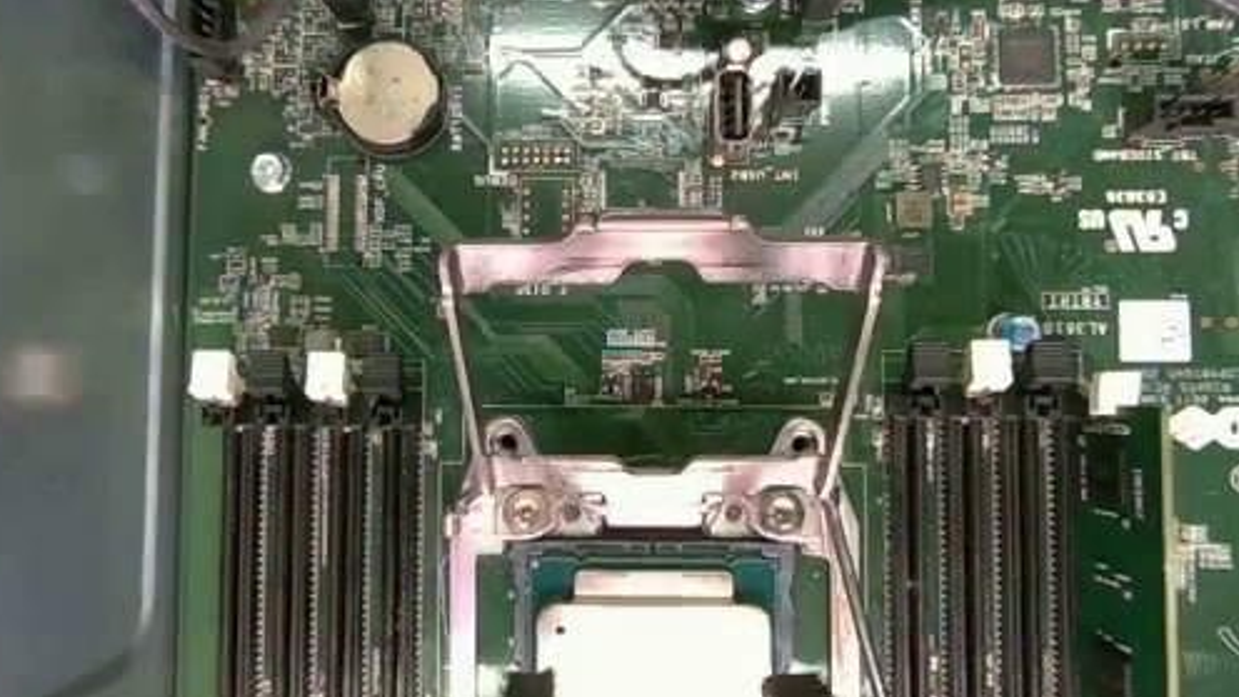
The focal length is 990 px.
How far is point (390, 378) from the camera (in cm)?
17.2
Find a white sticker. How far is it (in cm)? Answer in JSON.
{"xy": [1155, 326], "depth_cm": 18.4}
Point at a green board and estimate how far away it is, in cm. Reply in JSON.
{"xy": [965, 141], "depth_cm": 18.8}
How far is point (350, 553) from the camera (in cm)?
18.4
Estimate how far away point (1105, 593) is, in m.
0.167
